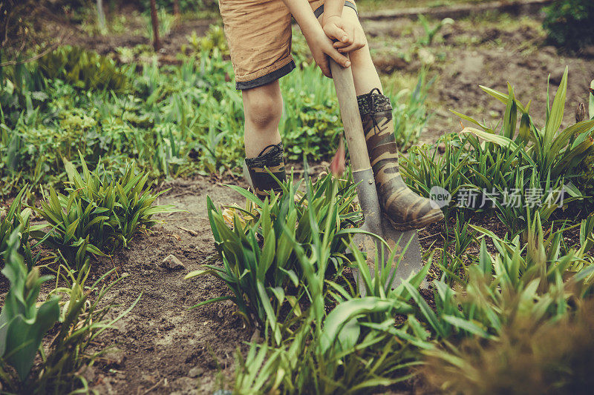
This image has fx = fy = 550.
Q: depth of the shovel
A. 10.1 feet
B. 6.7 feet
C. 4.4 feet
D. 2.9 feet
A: C. 4.4 feet
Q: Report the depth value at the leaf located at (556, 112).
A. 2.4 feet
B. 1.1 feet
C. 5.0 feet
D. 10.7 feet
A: C. 5.0 feet
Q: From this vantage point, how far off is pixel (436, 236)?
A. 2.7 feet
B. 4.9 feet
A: B. 4.9 feet
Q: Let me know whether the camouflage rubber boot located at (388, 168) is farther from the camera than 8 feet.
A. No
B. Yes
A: A. No
